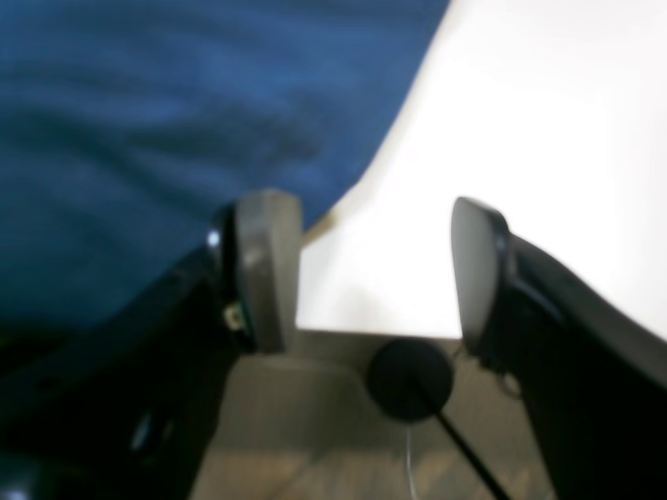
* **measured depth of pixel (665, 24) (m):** 0.16
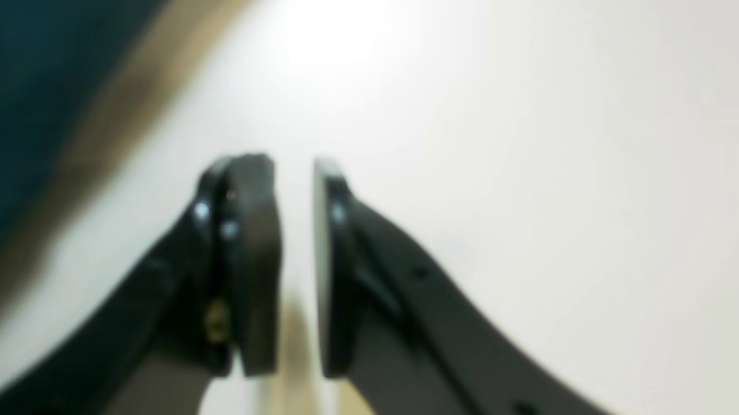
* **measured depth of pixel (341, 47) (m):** 0.15
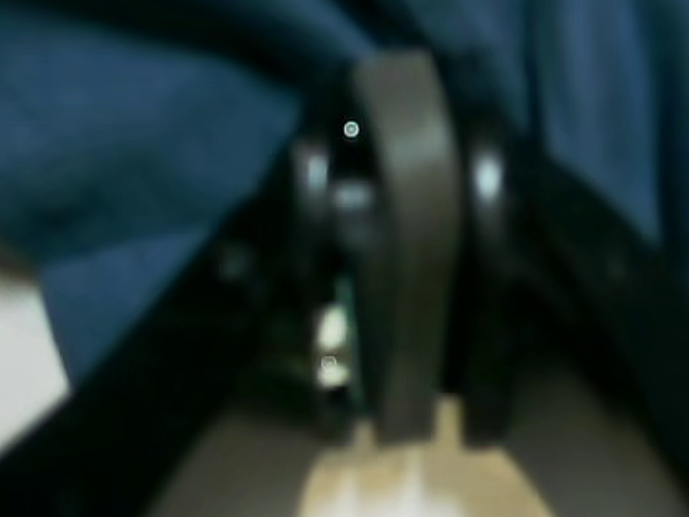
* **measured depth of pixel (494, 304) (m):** 0.09
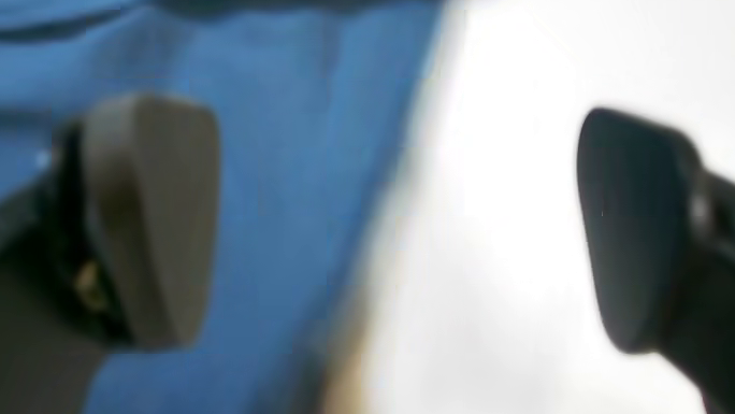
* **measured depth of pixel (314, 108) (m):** 0.23
